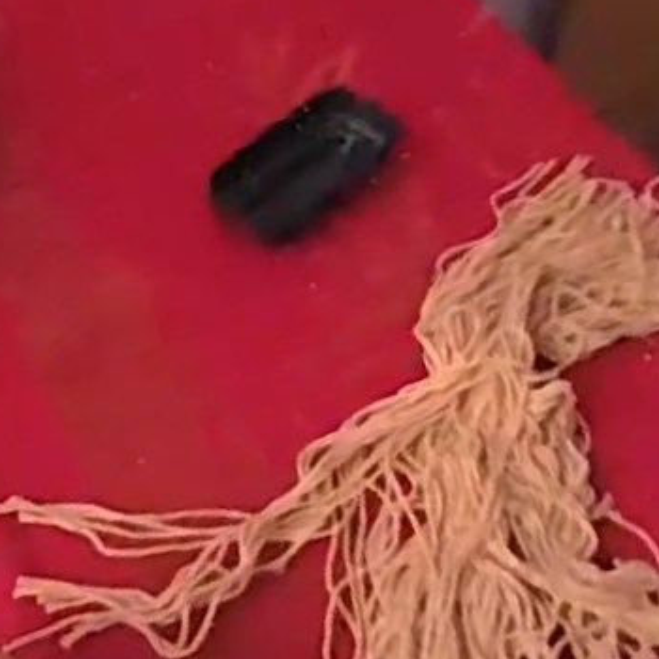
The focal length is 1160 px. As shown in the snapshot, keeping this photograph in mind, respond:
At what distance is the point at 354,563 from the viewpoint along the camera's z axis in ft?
1.51

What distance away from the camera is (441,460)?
0.48 m

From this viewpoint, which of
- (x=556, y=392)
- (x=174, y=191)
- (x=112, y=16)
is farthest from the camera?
(x=112, y=16)

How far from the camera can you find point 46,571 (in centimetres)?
44.0

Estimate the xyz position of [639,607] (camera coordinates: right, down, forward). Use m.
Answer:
(0.119, 0.107, 0.457)

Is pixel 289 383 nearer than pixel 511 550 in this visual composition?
No

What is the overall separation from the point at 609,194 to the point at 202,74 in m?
0.24

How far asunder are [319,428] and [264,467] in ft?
0.12

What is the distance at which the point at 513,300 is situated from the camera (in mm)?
527

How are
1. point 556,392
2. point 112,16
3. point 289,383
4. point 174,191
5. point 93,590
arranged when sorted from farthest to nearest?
point 112,16 > point 174,191 > point 289,383 > point 556,392 > point 93,590

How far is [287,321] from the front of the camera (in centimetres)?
57.4

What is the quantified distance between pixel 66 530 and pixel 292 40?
354mm

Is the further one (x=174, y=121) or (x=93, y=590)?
(x=174, y=121)

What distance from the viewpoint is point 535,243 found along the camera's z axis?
57.7 cm

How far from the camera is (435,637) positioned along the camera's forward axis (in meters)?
0.43

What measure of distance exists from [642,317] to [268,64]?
26.9 centimetres

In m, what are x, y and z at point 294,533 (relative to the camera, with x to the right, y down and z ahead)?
(-0.014, 0.082, 0.467)

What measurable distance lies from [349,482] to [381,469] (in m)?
0.01

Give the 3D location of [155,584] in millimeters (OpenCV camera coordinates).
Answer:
(-67, 98, 443)

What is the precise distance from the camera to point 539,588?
44.8cm

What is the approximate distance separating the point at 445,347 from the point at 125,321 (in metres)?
0.16

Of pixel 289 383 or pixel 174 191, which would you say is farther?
pixel 174 191

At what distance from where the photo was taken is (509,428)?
487 mm
